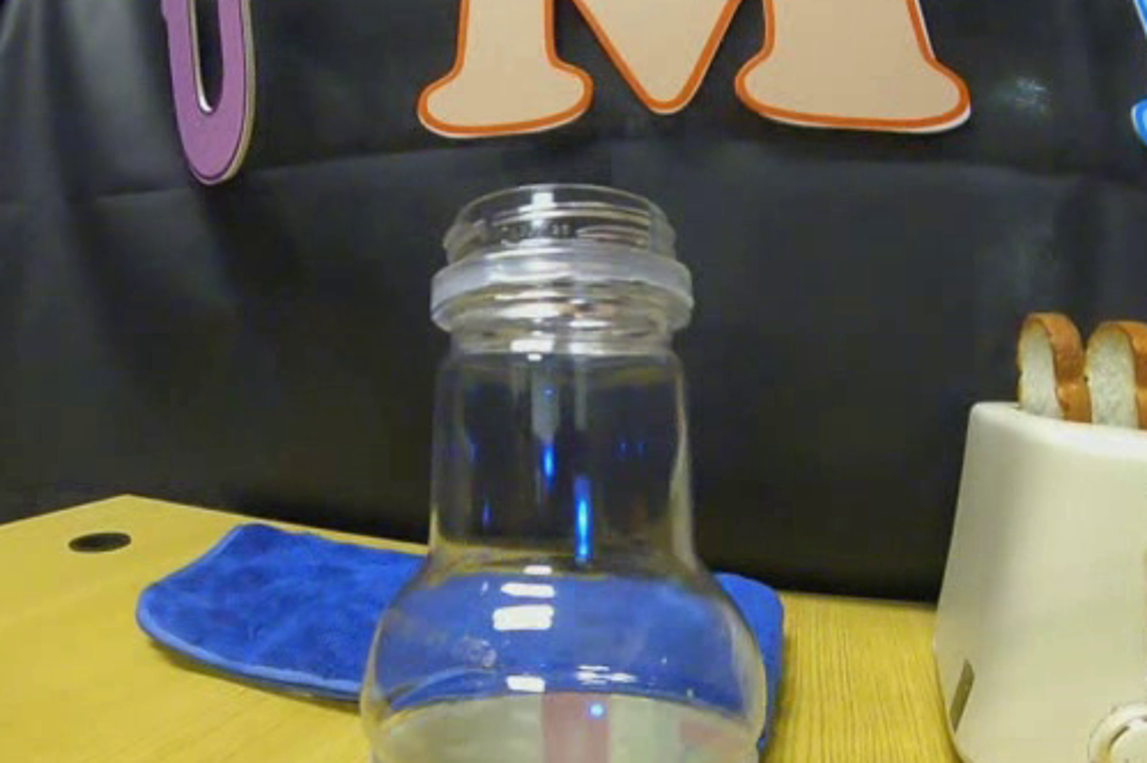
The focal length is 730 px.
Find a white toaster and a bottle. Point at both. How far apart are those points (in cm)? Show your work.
White toaster: at (1120, 522), depth ≈ 19.8 cm
Bottle: at (559, 688), depth ≈ 9.6 cm
Offset in the image plane ≈ 18.8 cm
Depth offset = 19.8 − 9.6 = 10.2 cm
Straight-line distance = √(offset in the image plane² + depth offset²) = √(18.8² + 10.2²) = 21.4 cm
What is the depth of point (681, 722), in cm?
9.7
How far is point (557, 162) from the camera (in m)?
0.451
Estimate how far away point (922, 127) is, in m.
0.373
